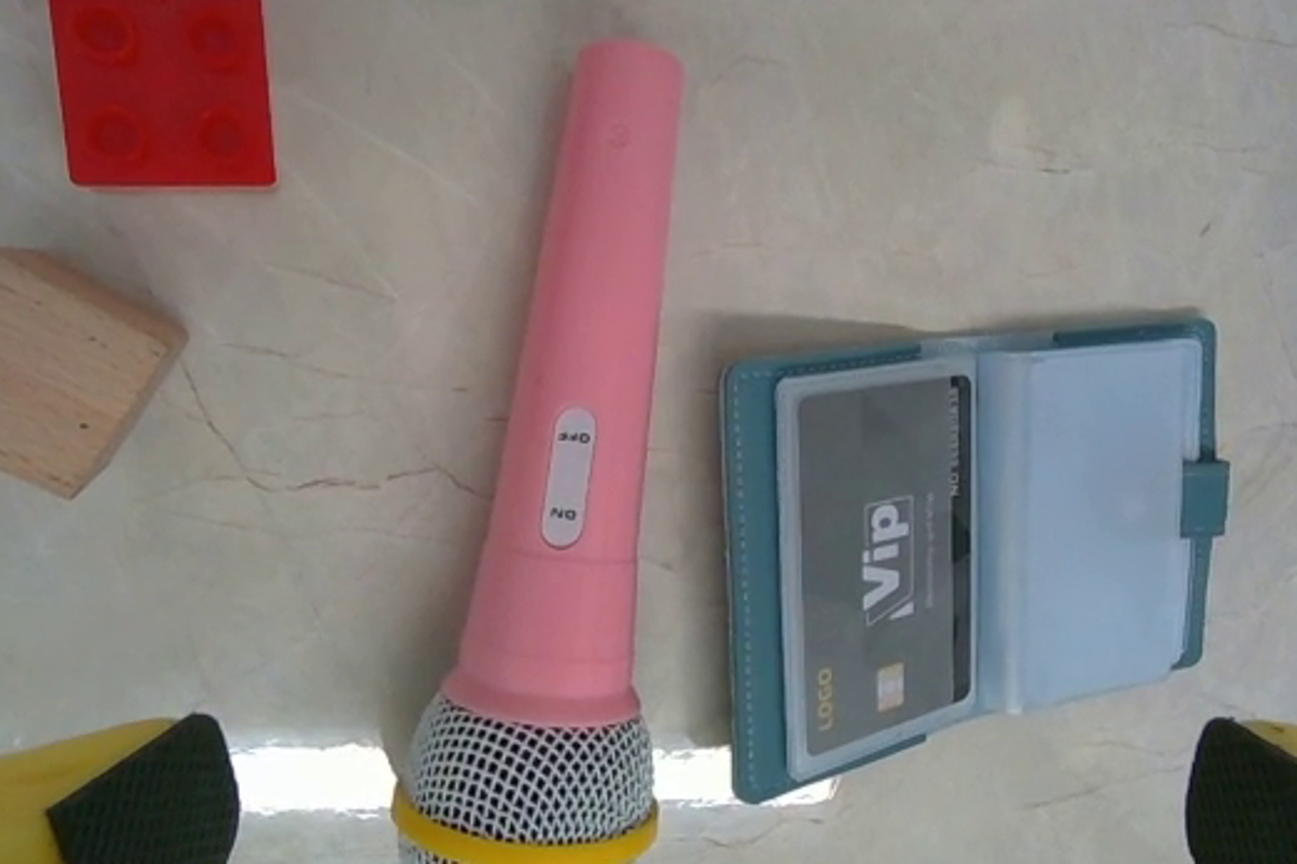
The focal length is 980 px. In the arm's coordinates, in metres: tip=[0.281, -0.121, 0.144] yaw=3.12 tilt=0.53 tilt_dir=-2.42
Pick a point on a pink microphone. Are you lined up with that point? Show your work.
Pink microphone: at (573, 551)
Where the gripper would land: (495, 543)
Offset right in the picture ≈ 0.013 m
Offset up in the picture ≈ -0.002 m
Picture right, in the arm's axes = (cos(yaw), sin(yaw)) = (cos(3.12), sin(3.12)) = (-1.000, 0.022)
Picture up, in the arm's axes = (-sin(yaw), cos(yaw)) = (-0.022, -1.000)
Move = offset right × picture right + offset up × picture up = 0.013 × (-1.000, 0.022) + (-0.002) × (-0.022, -1.000) = (-0.013, 0.002) m
New position = tip + move = (0.281, -0.121) + (-0.013, 0.002) = (0.268, -0.119) m
Length of the move = √((-0.013)² + 0.002²) = 0.013 m
Lined up (within 0.02 m)? 0.013 < 0.02, so yes
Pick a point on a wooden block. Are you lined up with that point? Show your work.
Wooden block: at (46, 367)
Where the gripper would land: (495, 543)
Offset right in the picture ≈ -0.070 m
Offset up in the picture ≈ 0.036 m
Picture right, in the arm's axes = (cos(yaw), sin(yaw)) = (cos(3.12), sin(3.12)) = (-1.000, 0.022)
Picture up, in the arm's axes = (-sin(yaw), cos(yaw)) = (-0.022, -1.000)
Move = offset right × picture right + offset up × picture up = -0.070 × (-1.000, 0.022) + 0.036 × (-0.022, -1.000) = (0.069, -0.038) m
New position = tip + move = (0.281, -0.121) + (0.069, -0.038) = (0.350, -0.159) m
Length of the move = √(0.069² + (-0.038)²) = 0.079 m
Lined up (within 0.02 m)? 0.079 ≥ 0.02, so no
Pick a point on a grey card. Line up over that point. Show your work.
Grey card: at (880, 563)
Where the gripper would land: (495, 543)
Offset right in the picture ≈ 0.093 m
Offset up in the picture ≈ -0.018 m
Picture right, in the arm's axes = (cos(yaw), sin(yaw)) = (cos(3.12), sin(3.12)) = (-1.000, 0.022)
Picture up, in the arm's axes = (-sin(yaw), cos(yaw)) = (-0.022, -1.000)
Move = offset right × picture right + offset up × picture up = 0.093 × (-1.000, 0.022) + (-0.018) × (-0.022, -1.000) = (-0.093, 0.020) m
New position = tip + move = (0.281, -0.121) + (-0.093, 0.020) = (0.188, -0.101) m
Length of the move = √((-0.093)² + 0.020²) = 0.095 m
Lined up before moving (within 0.02 m)? 0.095 ≥ 0.02, so no
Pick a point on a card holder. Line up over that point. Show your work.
Card holder: at (1091, 526)
Where the gripper would land: (495, 543)
Offset right in the picture ≈ 0.159 m
Offset up in the picture ≈ -0.016 m
Picture right, in the arm's axes = (cos(yaw), sin(yaw)) = (cos(3.12), sin(3.12)) = (-1.000, 0.022)
Picture up, in the arm's axes = (-sin(yaw), cos(yaw)) = (-0.022, -1.000)
Move = offset right × picture right + offset up × picture up = 0.159 × (-1.000, 0.022) + (-0.016) × (-0.022, -1.000) = (-0.159, 0.019) m
New position = tip + move = (0.281, -0.121) + (-0.159, 0.019) = (0.122, -0.102) m
Length of the move = √((-0.159)² + 0.019²) = 0.160 m
Lined up before moving (within 0.02 m)? 0.160 ≥ 0.02, so no
